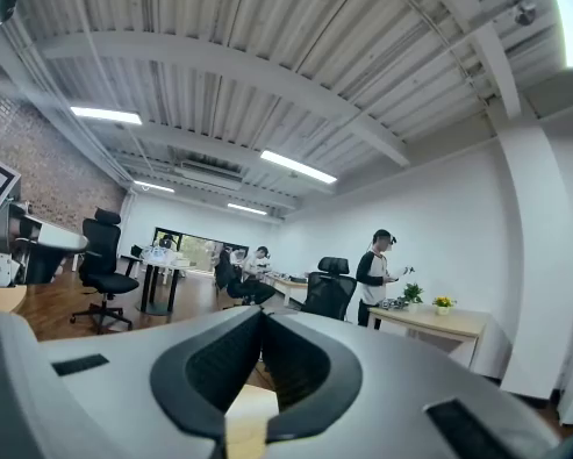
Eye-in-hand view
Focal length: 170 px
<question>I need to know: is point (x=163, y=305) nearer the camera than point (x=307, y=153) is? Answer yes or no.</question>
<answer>yes</answer>
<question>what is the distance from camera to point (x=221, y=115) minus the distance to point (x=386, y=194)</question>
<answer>approx. -1.5 feet</answer>
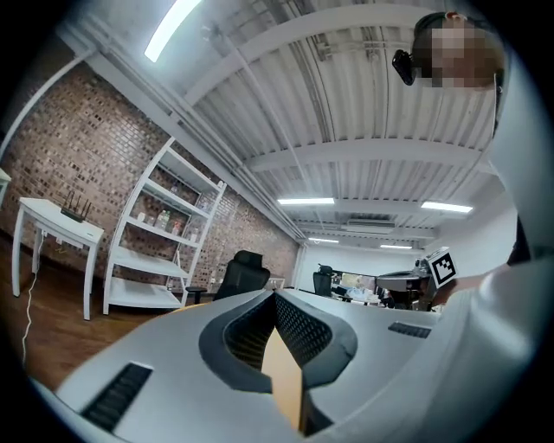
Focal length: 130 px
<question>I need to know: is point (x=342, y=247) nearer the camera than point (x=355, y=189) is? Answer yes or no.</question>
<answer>no</answer>
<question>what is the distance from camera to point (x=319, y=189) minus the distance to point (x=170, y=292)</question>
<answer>approx. 4.8 feet</answer>
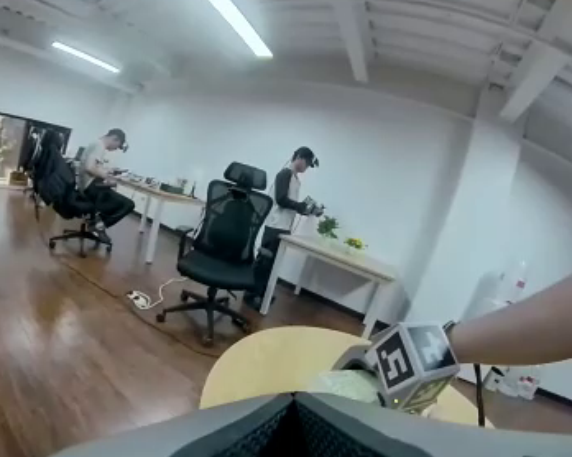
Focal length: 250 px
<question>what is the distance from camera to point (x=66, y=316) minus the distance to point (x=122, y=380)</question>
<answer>approx. 0.7 feet</answer>
